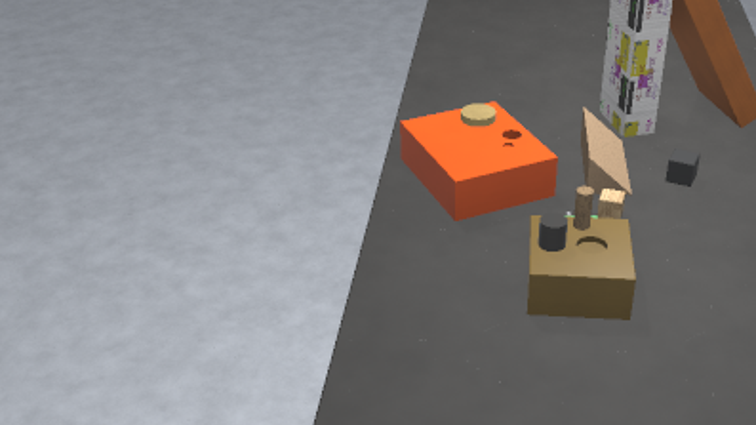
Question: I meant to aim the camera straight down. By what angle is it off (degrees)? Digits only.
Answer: 58

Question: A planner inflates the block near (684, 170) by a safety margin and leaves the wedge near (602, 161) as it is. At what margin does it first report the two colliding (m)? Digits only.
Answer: 0.041

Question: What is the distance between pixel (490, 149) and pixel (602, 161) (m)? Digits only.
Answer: 0.129

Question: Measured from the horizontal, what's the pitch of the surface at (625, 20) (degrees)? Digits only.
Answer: 90

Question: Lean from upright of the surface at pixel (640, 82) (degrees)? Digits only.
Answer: 0

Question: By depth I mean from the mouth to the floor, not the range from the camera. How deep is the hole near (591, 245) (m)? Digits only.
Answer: 0.006

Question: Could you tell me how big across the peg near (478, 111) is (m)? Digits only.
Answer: 0.041

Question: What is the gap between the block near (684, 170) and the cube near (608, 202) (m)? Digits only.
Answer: 0.084

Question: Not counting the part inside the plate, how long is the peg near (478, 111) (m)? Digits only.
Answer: 0.010

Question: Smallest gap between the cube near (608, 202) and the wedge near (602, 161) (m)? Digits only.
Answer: 0.028

